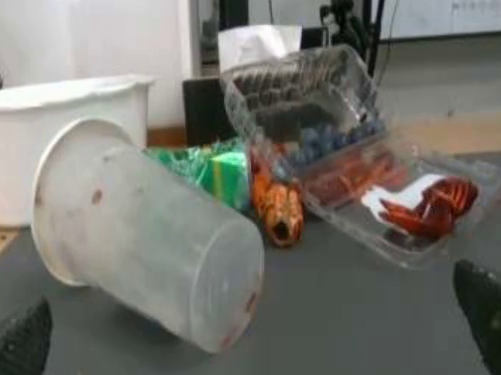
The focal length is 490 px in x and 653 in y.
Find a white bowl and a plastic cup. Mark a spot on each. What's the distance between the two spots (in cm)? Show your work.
White bowl: at (1, 129), depth: about 42.5 cm
Plastic cup: at (125, 229), depth: about 26.5 cm
Difference across the image: about 15.3 cm
Depth difference = 42.5 - 26.5 = 16.0 cm
Distance = sqrt(difference across the image^2 + depth difference^2) = sqrt(15.3^2 + 16.0^2) = 22.1 cm
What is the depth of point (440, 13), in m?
2.384
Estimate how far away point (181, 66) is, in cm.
76.2
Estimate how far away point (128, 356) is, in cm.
27.0
